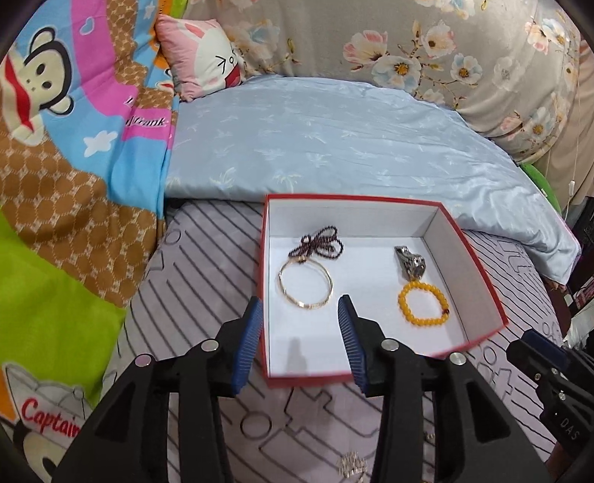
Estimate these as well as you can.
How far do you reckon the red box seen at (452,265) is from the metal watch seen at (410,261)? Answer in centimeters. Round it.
~6 cm
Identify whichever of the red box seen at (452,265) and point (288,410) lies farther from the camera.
The red box seen at (452,265)
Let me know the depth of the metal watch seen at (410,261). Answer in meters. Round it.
~0.25 m
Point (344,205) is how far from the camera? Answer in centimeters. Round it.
~26 cm
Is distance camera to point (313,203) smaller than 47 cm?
Yes
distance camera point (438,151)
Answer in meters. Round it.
~0.48 m
